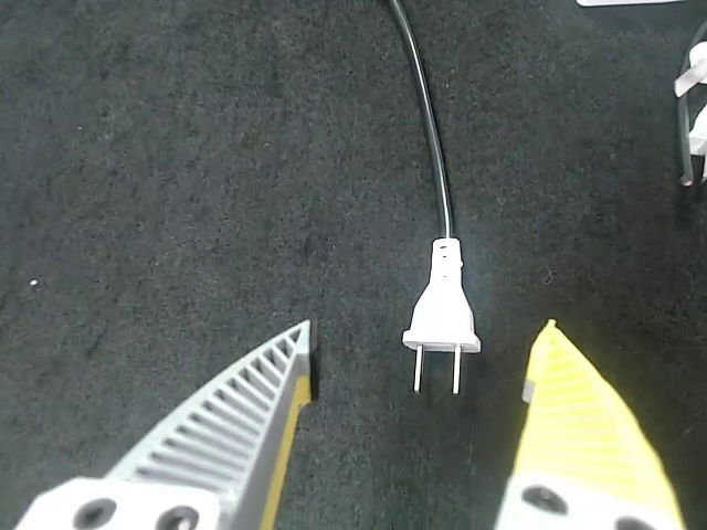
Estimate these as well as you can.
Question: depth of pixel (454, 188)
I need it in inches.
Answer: Approximately 7.4in

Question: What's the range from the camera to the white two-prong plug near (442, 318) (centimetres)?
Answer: Approximately 16.6cm

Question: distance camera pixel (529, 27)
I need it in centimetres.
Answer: Approximately 19.9cm

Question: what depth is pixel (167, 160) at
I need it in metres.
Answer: Approximately 0.197m

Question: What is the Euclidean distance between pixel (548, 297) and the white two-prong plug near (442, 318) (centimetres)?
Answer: Approximately 4.1cm

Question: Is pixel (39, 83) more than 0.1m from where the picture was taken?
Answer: Yes

